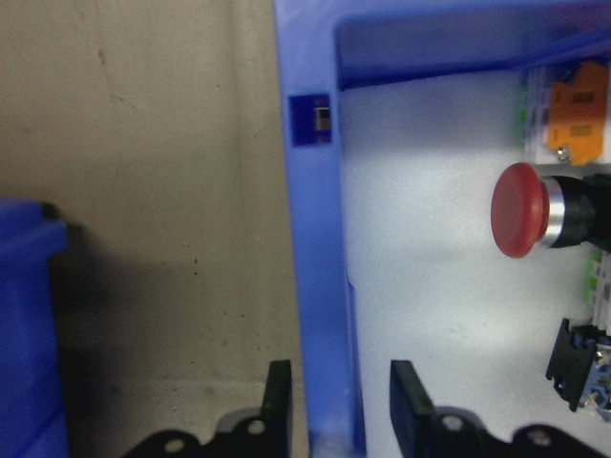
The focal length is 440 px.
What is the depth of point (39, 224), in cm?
24.1
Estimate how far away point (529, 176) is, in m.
0.203
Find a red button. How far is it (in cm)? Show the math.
Position in the image: (520, 209)
Edges: (519, 162), (519, 258)
Apparent span = 258 - 162 = 96 px
Real span ≈ 4.6 cm
Distance = focal length · real span / apparent span = 440 · 4.6 / 96 = 21.1 cm
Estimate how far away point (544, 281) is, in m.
0.240
